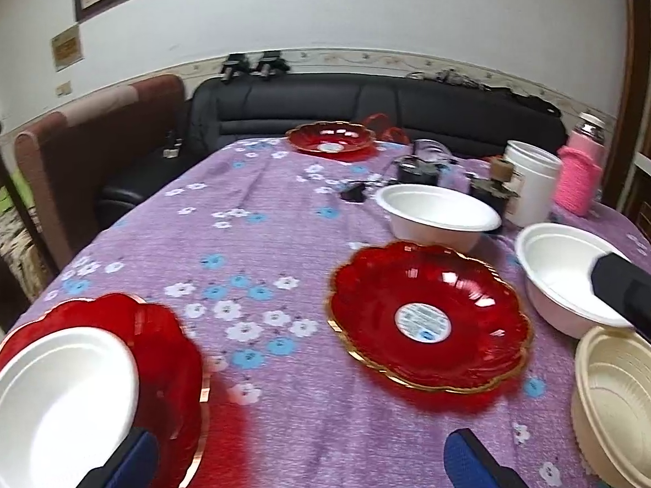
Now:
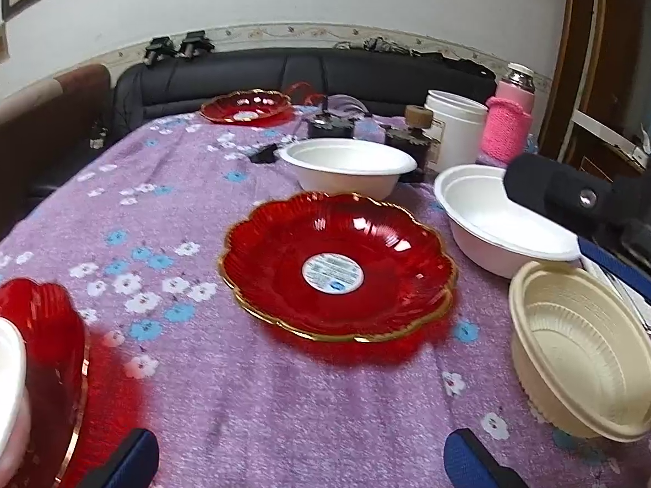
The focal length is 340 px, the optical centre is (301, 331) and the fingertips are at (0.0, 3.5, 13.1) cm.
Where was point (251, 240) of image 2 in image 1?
[353, 284]
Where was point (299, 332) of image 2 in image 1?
[394, 377]
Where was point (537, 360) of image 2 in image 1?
[591, 415]
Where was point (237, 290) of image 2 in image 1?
[344, 333]
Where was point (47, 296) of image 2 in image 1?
[150, 315]
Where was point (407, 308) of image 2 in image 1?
[488, 363]
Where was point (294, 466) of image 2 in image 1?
out of view
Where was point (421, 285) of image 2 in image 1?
[500, 341]
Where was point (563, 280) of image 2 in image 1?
[622, 344]
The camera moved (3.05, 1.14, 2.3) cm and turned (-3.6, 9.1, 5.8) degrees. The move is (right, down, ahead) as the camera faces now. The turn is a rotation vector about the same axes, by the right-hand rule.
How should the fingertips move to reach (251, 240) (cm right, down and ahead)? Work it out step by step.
In image 1: (353, 284)
Lens distortion: small
With the camera's turn undone = (353, 284) rotated by (3.6, -9.1, -5.8) degrees = (293, 260)
Disparity in x = 293 − 251 = 42 px
Pixels from centre = 293 − 301 = -8 px
Depth = (focal length × move right − pixels from centre × move ahead) ÷ disparity = (340 × 3.05 − (-8) × 2.3) ÷ 42 = (1037 − (-18.4)) ÷ 42 = 1055.4 ÷ 42 = 25.1 cm
Right of the camera ≈ -3.8 cm
Down from the camera ≈ -7.0 cm
Offset = (right, down, depth) − fingertips = (-3.8, -7.0, 25.1) − (0.0, 3.5, 13.1) = (-3.8, -10.5, 12.0) cm
Between the fingers? no
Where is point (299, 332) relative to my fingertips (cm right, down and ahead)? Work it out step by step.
In image 1: (394, 377)
Lens distortion: too large to triangulate
Depth ≈ 17.9 cm
Right of the camera = (x − centre x) × depth ÷ focal length = (299 − 301) × 17.9 ÷ 340 = -0.1 cm
Down from the camera = (y − centre y) × depth ÷ focal length = (332 − 331) × 17.9 ÷ 340 = 0.1 cm
Offset = (right, down, depth) − fingertips = (-0.1, 0.1, 17.9) − (0.0, 3.5, 13.1) = (-0.1, -3.4, 4.8) cm
Between the fingers? no
